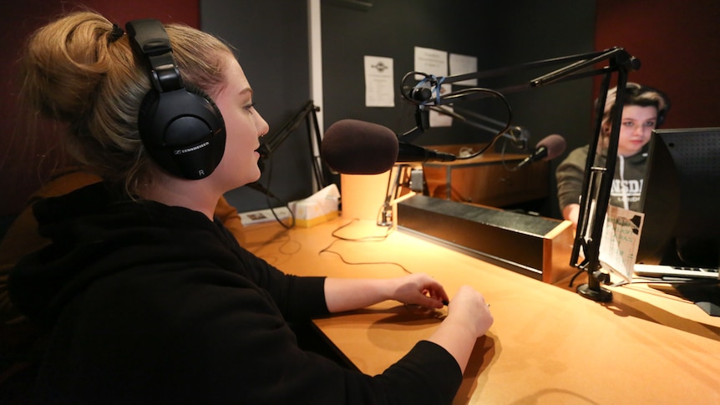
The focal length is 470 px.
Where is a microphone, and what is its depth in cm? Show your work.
Location: (370, 148)
Opposite edges: (320, 144), (455, 158)
Apparent size = sqrt((455 - 320)^2 + (158 - 144)^2) = 136 px
Real size: about 21.2 cm
Depth = focal length * real size / apparent size = 470 * 21.2 / 136 = 73.3 cm
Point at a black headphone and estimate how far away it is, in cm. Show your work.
Location: (175, 109)
Opposite edges: (140, 21), (202, 178)
Apparent size = sqrt((202 - 140)^2 + (178 - 21)^2) = 169 px
Real size: about 20.0 cm
Depth = focal length * real size / apparent size = 470 * 20.0 / 169 = 55.6 cm
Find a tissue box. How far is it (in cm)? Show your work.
Location: (316, 207)
Opposite edges: (295, 219), (339, 195)
Apparent size = sqrt((339 - 295)^2 + (219 - 195)^2) = 50 px
Real size: about 15.2 cm
Depth = focal length * real size / apparent size = 470 * 15.2 / 50 = 142.9 cm
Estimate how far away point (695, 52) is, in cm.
168.4
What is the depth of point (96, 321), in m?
0.496
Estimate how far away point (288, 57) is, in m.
1.572
